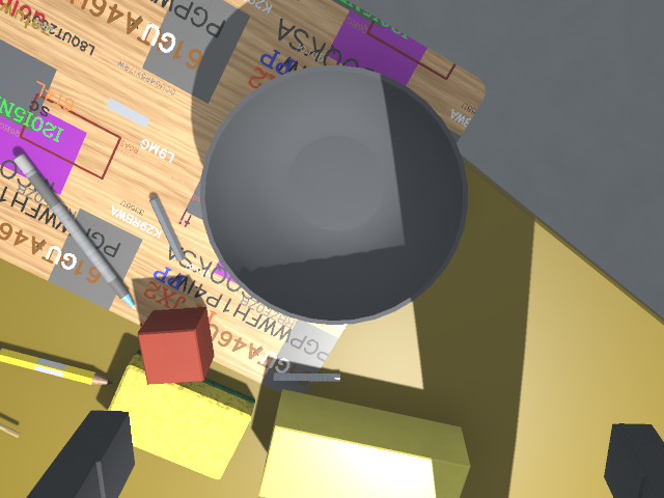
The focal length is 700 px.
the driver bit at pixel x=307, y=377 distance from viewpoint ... 51.1 centimetres
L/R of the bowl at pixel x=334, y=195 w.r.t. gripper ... Left
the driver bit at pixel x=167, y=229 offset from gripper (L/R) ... Left: 13.8 centimetres
